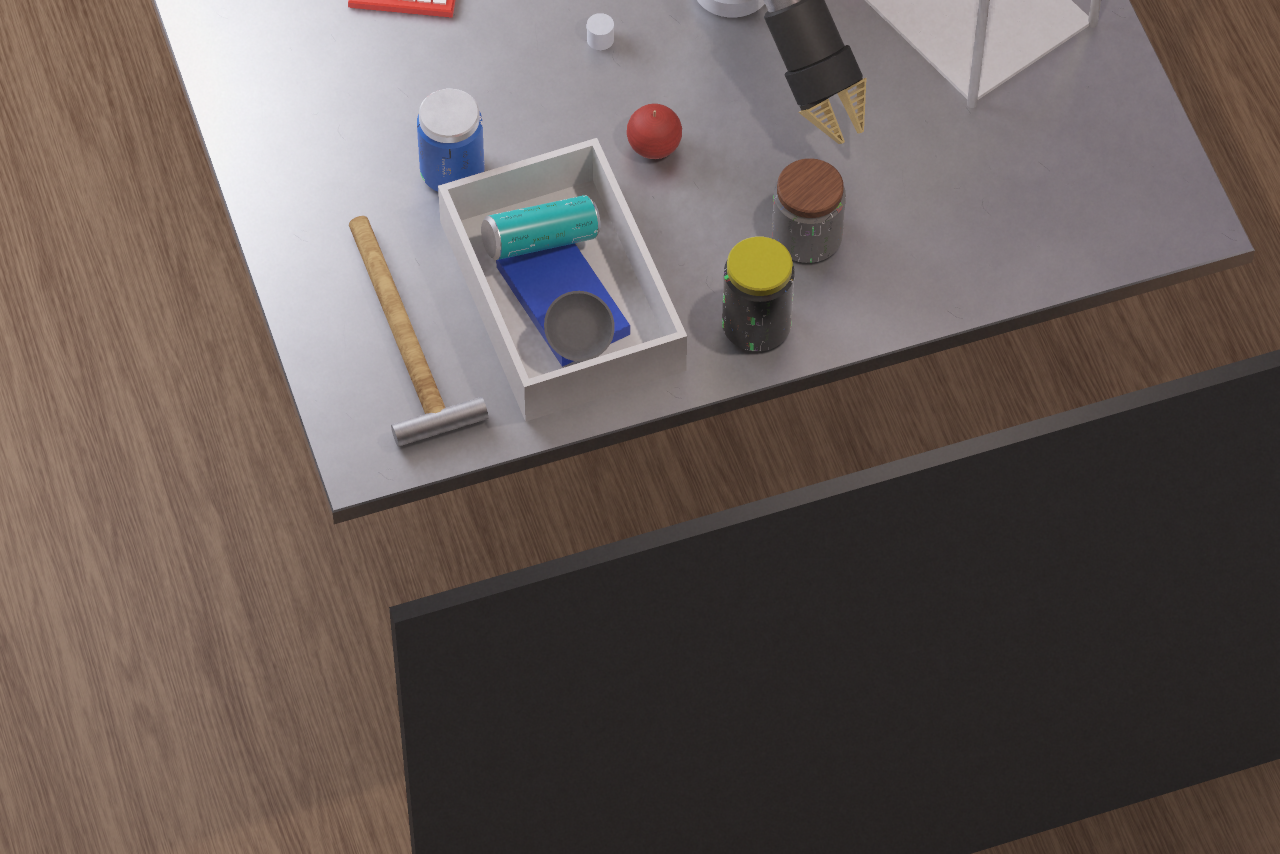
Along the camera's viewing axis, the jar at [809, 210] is 4.96 metres out.
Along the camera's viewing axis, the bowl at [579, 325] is 4.95 metres out.
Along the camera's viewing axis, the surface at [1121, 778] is 5.41 metres out.
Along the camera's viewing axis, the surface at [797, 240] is 5.01 metres out.
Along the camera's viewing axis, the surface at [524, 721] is 4.74 metres out.
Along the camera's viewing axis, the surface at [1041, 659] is 5.04 metres out.
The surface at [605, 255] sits 5.05 metres from the camera.
